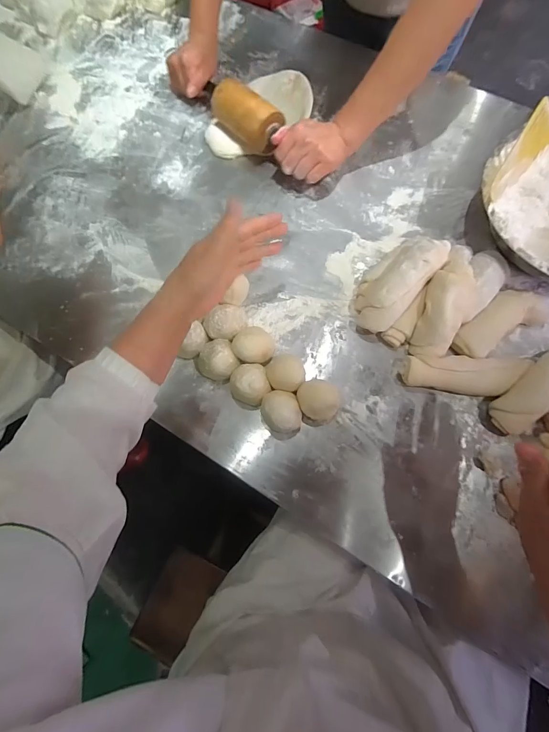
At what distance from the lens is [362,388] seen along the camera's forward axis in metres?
0.51

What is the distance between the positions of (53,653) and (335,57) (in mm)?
951

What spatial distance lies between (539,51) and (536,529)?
2521 millimetres

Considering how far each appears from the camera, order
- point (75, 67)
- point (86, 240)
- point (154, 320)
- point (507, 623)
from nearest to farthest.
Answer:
point (154, 320) < point (507, 623) < point (86, 240) < point (75, 67)

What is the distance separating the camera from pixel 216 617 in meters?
0.48

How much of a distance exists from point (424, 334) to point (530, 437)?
0.19 m

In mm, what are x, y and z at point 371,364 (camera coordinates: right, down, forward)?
(142, -2, 517)

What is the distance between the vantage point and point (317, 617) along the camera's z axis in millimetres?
469

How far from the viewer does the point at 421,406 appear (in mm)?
496

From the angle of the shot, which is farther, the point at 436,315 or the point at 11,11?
the point at 11,11

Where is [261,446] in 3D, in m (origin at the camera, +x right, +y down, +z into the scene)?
(-0.018, 0.112, 0.491)

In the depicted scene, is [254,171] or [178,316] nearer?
[178,316]

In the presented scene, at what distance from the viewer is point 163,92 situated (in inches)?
27.13

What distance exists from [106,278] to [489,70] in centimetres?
221.7

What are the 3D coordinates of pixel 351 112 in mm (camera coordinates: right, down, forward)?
(118, -390, 544)

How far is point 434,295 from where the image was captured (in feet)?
1.57

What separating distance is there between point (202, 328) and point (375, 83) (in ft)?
1.44

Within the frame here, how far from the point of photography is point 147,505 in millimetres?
1253

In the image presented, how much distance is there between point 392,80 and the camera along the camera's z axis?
1.684 feet

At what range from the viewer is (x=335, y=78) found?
0.68 meters

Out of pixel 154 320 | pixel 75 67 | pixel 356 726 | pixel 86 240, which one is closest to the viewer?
pixel 356 726

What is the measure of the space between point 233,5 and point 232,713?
1.12 metres

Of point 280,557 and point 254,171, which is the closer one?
point 280,557
